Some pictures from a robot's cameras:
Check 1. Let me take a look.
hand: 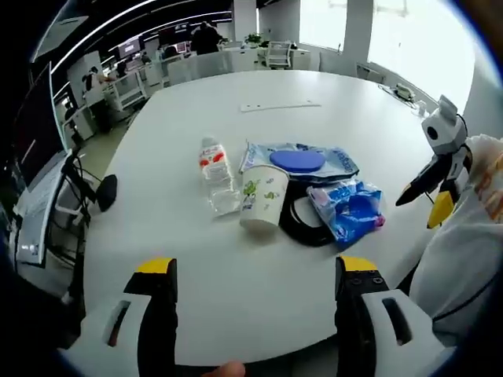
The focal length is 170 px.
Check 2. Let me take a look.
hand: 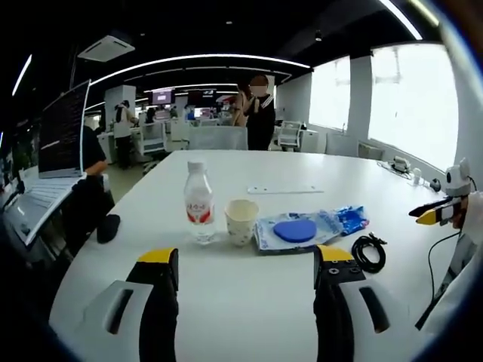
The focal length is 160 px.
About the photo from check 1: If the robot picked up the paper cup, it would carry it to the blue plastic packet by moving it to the right in the frame.
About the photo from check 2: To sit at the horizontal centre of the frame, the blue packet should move left.
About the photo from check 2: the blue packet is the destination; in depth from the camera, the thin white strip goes closer
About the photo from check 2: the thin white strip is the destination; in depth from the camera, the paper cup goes farther
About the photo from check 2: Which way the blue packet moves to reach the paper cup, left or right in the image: left.
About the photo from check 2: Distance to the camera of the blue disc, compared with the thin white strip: closer.
